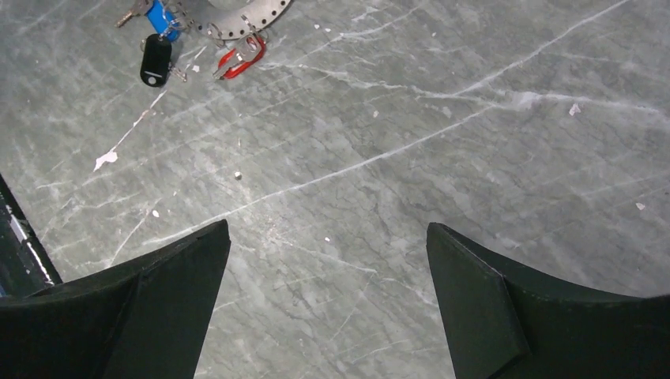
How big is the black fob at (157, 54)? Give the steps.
True size ≈ 4.7 cm
Edge pixels: (152, 86), (160, 37)
Size in pixels = √((160 - 152)² + (86 - 37)²) = 50 px
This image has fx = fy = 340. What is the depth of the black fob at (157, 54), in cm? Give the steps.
Distance from the camera = focal length · true size / size in pixels = 340 · 4.7 / 50 = 32.0 cm
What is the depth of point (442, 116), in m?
0.261
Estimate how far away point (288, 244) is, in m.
0.289
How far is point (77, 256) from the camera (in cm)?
34.9
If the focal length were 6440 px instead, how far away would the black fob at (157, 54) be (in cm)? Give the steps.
Distance from the camera = focal length · true size / size in pixels = 6440 · 4.7 / 50 = 605.4 cm
